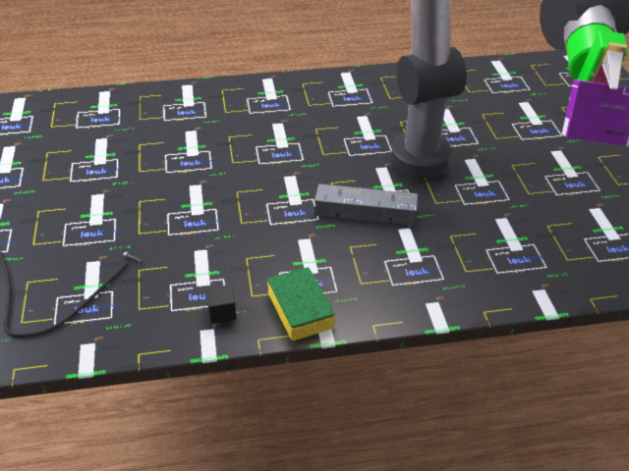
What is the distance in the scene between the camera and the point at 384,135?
155.3 cm

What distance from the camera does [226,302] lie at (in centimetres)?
115.8

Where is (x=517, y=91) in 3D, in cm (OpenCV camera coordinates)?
(44.8, -31.8, 168.1)

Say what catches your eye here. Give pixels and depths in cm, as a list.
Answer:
- sponge (301, 303): 116.4 cm
- block (221, 303): 115.6 cm

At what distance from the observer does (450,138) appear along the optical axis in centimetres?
154.7

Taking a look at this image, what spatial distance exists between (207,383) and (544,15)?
1.176 meters

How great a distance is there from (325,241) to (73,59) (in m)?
2.052

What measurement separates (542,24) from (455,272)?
0.414 meters

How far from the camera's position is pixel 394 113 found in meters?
1.614

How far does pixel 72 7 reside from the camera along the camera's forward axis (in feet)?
10.871

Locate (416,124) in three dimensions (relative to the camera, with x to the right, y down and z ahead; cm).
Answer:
(18.7, -20.5, 140.0)

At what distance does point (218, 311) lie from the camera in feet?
3.816

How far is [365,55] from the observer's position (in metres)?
3.030

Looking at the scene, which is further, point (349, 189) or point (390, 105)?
point (390, 105)

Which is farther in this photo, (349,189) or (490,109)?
(490,109)

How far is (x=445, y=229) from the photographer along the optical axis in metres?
1.345

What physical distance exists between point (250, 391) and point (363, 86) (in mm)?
768

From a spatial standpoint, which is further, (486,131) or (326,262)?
(486,131)
